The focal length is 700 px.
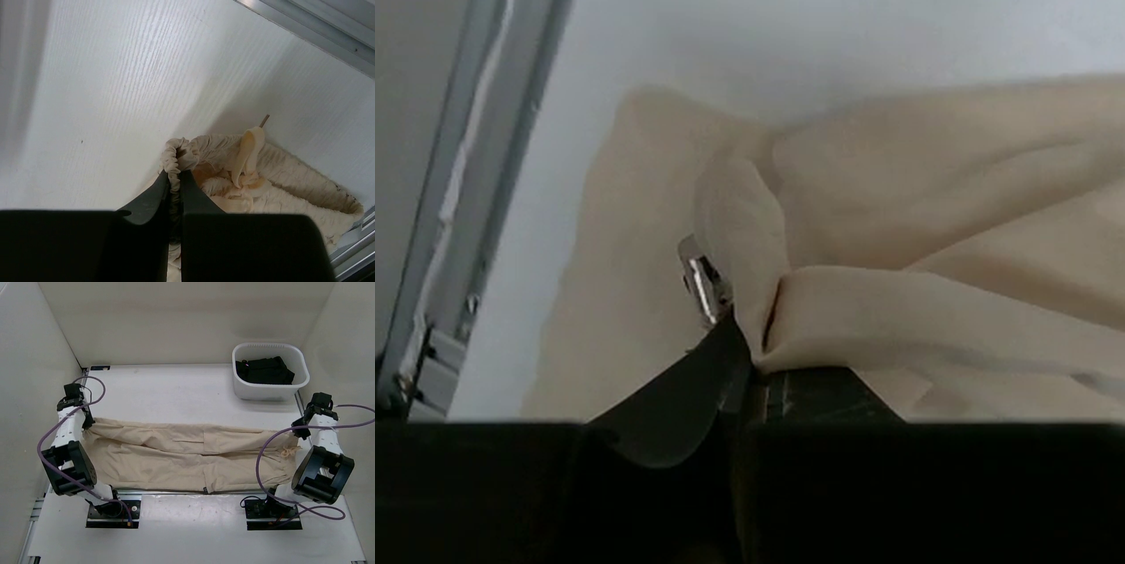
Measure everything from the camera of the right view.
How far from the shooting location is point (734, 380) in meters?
0.097

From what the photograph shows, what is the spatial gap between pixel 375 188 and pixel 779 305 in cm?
25.8

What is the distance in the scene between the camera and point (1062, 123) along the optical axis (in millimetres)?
214

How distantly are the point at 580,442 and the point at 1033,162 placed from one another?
0.677 feet

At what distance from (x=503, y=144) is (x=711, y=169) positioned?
0.106 m

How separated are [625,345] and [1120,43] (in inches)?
8.57

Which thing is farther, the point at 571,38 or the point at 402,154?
the point at 402,154

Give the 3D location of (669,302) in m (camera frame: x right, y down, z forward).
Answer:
(-0.032, 0.008, 0.286)

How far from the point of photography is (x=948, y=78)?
0.221 metres

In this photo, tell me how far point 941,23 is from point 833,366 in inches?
6.14

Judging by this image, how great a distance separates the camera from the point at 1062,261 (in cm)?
21.2

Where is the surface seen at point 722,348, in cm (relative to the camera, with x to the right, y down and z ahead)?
(-0.4, 1.0, 11.0)

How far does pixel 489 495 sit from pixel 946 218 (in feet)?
0.665

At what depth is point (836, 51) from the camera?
22.8 centimetres

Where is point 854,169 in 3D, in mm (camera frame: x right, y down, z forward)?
(35, -38, 229)

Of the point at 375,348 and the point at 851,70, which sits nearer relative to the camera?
the point at 851,70

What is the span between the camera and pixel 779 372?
99 millimetres

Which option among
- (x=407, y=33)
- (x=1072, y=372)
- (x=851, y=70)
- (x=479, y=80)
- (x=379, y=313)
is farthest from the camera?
(x=379, y=313)

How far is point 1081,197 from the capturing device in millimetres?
209

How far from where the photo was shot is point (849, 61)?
228mm

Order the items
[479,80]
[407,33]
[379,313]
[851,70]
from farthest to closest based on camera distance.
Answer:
1. [379,313]
2. [479,80]
3. [407,33]
4. [851,70]

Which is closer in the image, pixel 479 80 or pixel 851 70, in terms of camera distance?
pixel 851 70

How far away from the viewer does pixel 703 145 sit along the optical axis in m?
0.254
